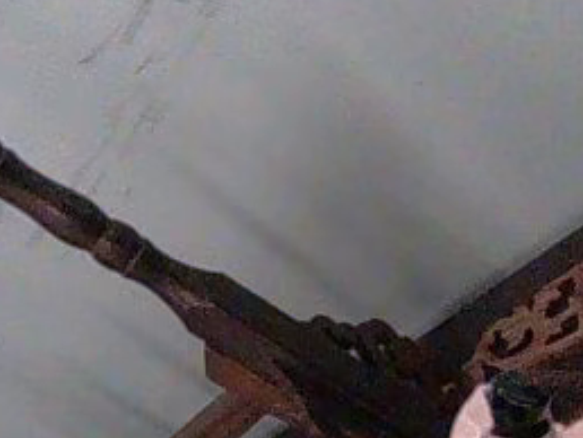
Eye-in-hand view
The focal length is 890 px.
Is it the case that the spot at <215, 290> is closer to the camera than the spot at <32, 82>? -> Yep.
I'm trying to tell which is farther from the camera, the spot at <378, 5> or the spot at <138, 215>. -> spot at <138, 215>
What is the distance between the camera and the spot at <59, 434> (centimeters)? Number only. -> 48.7
How much distance separates the camera from the spot at <430, 371> (centimeters)? Number only. -> 29.8
Range to the spot at <132, 107> (centimeters)? Number only. -> 34.3
